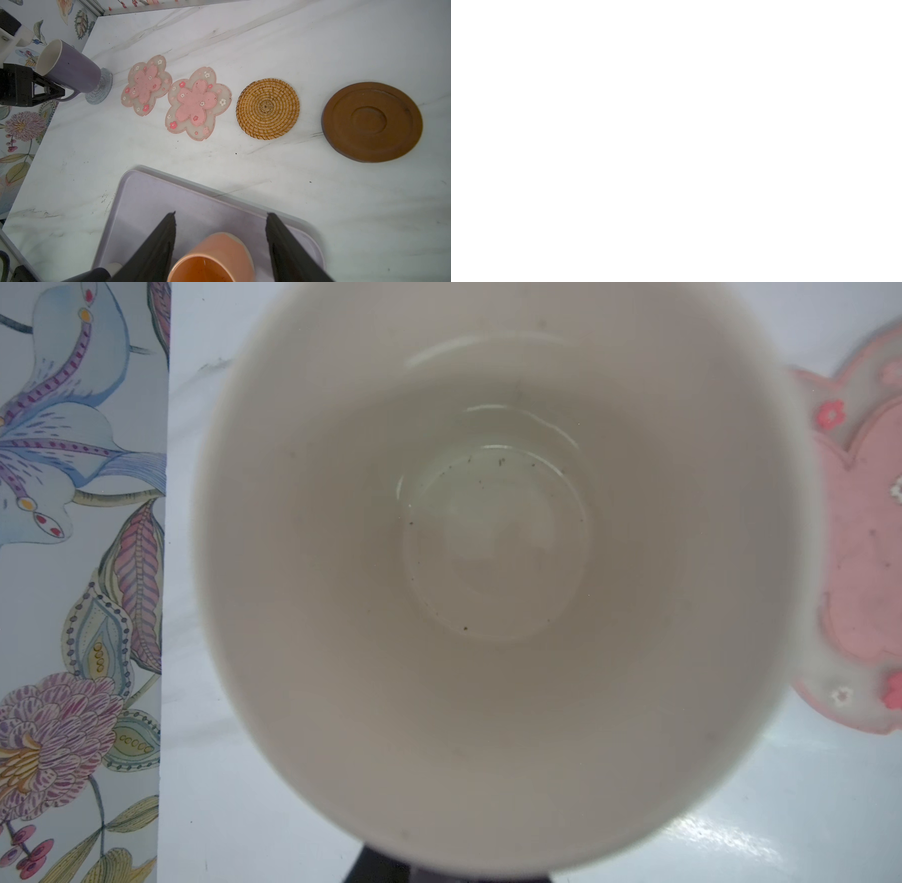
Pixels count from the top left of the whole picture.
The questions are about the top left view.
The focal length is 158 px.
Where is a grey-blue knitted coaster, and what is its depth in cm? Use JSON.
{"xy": [102, 88], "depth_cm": 45.2}
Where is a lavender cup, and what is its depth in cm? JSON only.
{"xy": [70, 69], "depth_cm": 35.5}
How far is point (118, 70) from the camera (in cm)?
45.7
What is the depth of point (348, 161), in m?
0.224
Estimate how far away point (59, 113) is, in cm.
50.6
